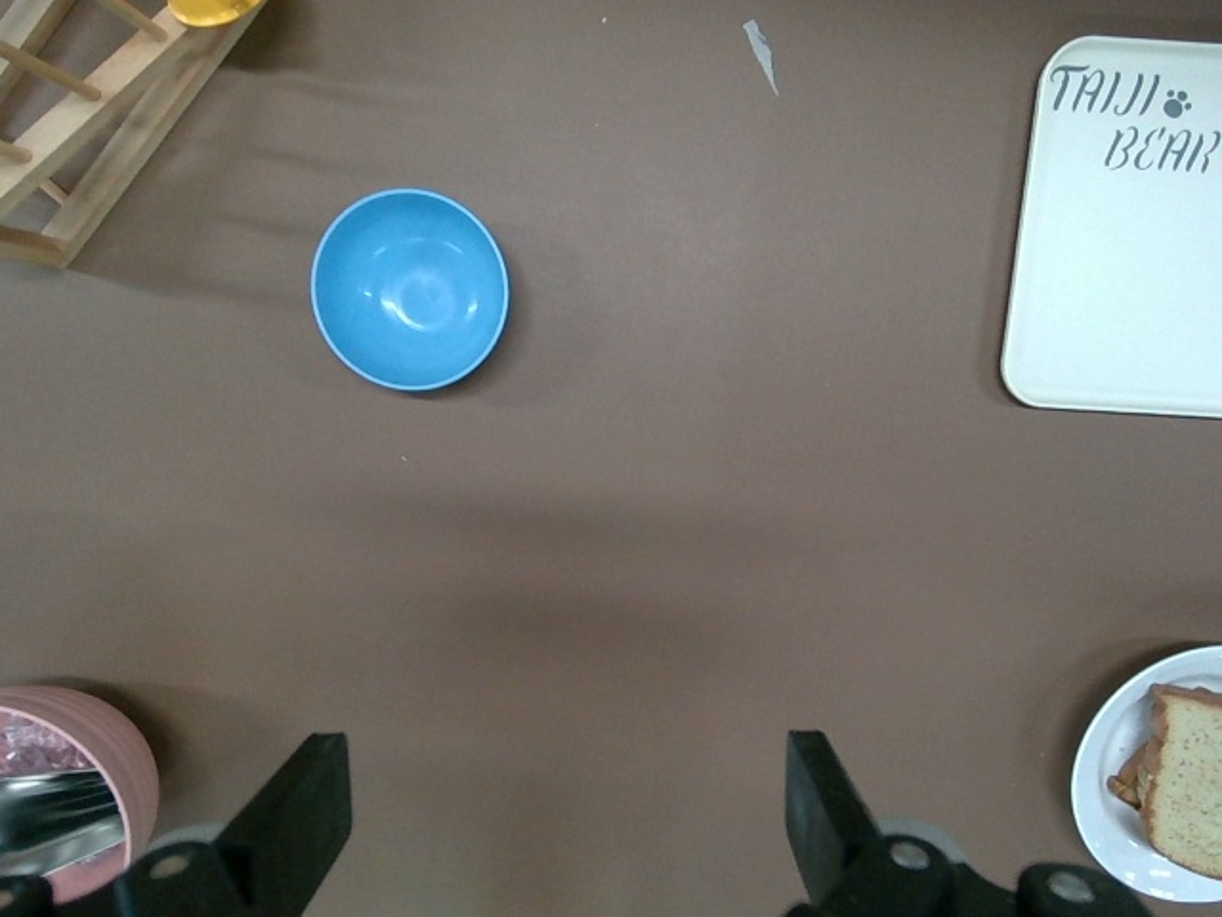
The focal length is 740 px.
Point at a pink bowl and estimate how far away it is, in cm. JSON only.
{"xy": [86, 721], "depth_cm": 52.5}
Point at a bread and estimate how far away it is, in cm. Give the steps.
Position in the image: (1169, 782)
Edge pixels: (1164, 686), (1164, 854)
Span in the image = 854 - 686 = 168 px
Actual span ≈ 13.2 cm
Depth = focal length × actual span / span in the image = 740 × 13.2 / 168 = 58.1 cm
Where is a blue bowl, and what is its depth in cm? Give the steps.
Position in the image: (409, 281)
Edge pixels: (409, 190), (409, 390)
Span in the image = 390 - 190 = 200 px
Actual span ≈ 13.6 cm
Depth = focal length × actual span / span in the image = 740 × 13.6 / 200 = 50.3 cm
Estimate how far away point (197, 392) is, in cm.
56.0
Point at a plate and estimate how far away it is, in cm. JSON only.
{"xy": [1110, 826], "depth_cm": 60.5}
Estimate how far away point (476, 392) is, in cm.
56.2
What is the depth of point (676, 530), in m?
0.579
